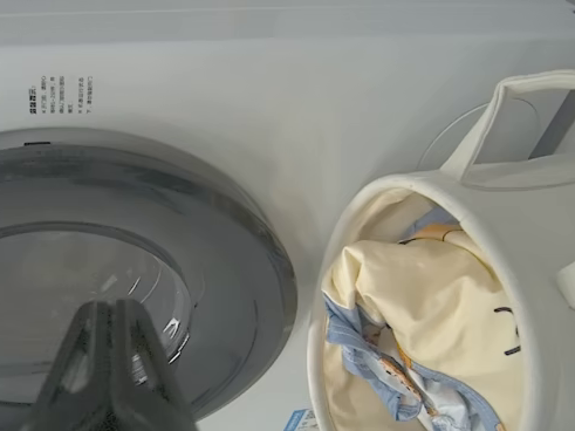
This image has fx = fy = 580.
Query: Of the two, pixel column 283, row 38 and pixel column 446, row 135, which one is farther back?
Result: pixel column 446, row 135
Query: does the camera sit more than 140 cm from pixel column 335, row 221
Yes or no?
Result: no
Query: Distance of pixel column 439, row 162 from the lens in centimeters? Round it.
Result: 59 cm
